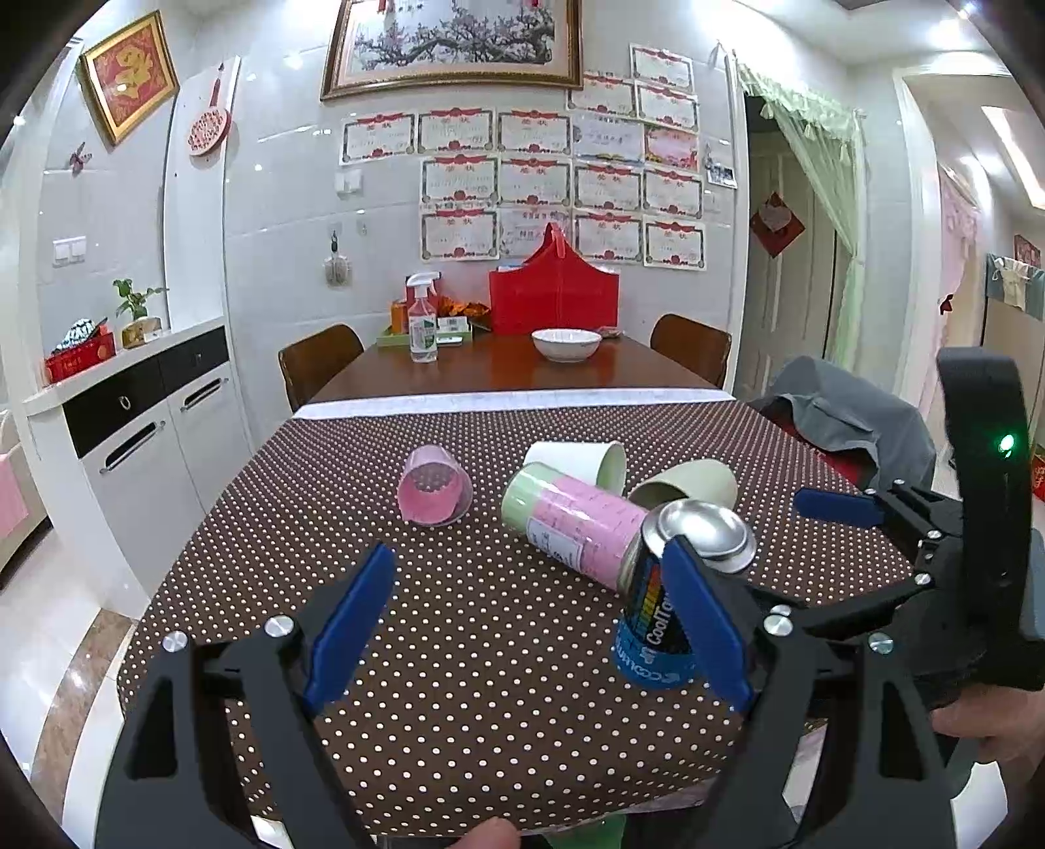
Moving the pink cup seen at column 433, row 494 only sideways to close the gap with the white cup seen at column 600, row 464, does it go right or left?

right

If someone at the camera is told to take the rightmost of the two, which do they pick, the pink cup seen at column 433, row 494 or the white cup seen at column 600, row 464?

the white cup

